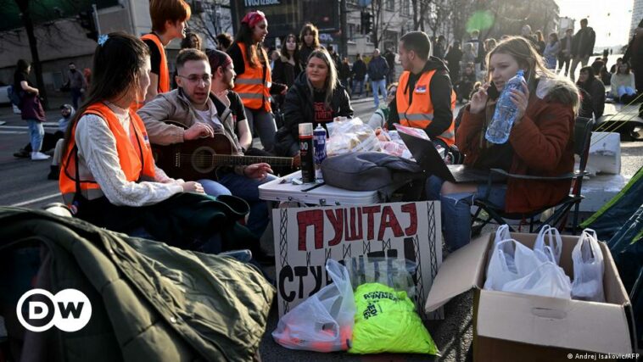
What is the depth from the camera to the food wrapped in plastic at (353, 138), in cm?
287.5
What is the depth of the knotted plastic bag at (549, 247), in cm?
215.6
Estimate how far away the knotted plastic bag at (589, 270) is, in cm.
197.4
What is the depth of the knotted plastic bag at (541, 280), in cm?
177.1
